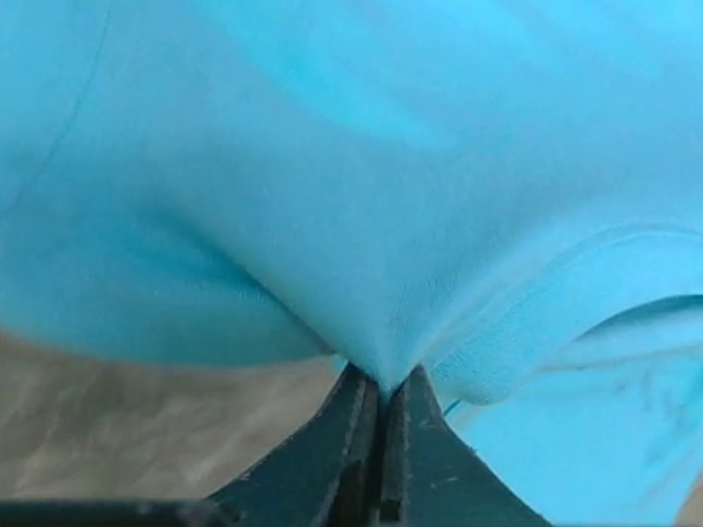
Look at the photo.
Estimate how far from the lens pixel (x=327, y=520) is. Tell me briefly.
The z-distance from the camera to pixel (x=327, y=520) is 0.072 m.
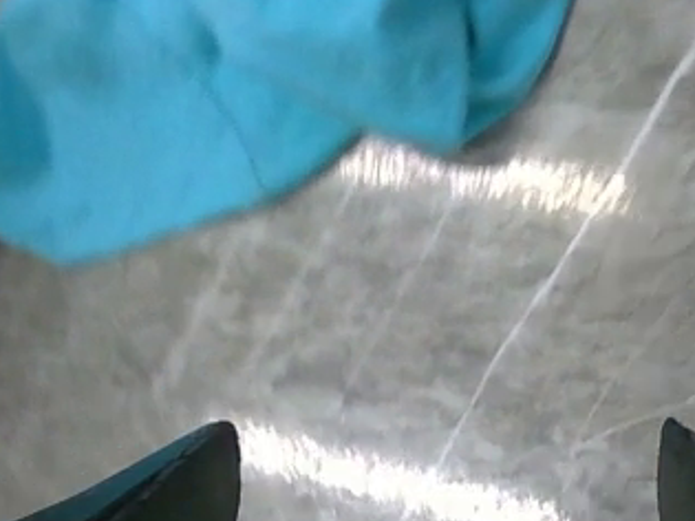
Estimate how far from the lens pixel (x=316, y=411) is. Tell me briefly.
The z-distance from the camera to pixel (x=316, y=411) is 0.298 m.
